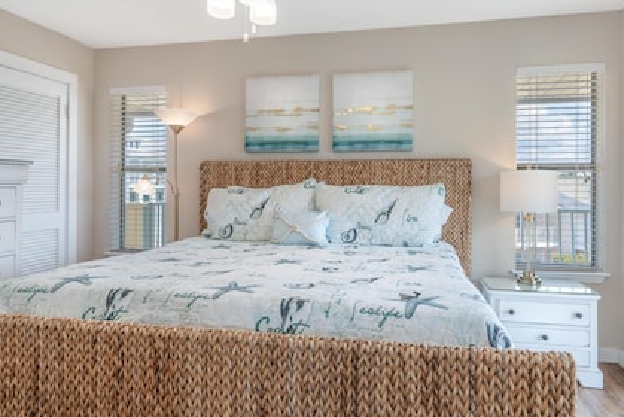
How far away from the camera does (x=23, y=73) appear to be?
340 centimetres

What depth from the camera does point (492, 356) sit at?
131 cm

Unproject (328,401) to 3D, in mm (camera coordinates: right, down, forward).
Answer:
(46, 554, 1388)

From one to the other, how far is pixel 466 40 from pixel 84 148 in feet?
10.9

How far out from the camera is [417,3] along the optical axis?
121 inches

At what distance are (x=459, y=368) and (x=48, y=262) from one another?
3541 mm

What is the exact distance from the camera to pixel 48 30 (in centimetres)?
360

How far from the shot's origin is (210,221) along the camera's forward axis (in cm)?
334

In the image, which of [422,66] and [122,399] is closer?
[122,399]

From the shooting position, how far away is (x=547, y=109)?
3.41 m

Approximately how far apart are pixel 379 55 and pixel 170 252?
85.8 inches

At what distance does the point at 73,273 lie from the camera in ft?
6.28

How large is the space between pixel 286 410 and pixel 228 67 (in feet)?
10.2

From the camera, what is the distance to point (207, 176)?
3.86 meters

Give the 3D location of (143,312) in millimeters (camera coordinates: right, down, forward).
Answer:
(-593, 361, 1663)

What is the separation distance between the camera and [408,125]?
11.7 feet

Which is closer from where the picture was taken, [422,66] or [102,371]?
[102,371]

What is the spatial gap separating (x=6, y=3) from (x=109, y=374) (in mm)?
2859

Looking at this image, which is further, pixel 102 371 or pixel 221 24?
pixel 221 24

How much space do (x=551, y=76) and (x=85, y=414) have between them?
3.48 m

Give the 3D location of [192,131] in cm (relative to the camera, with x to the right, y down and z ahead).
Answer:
(-103, -66, 398)
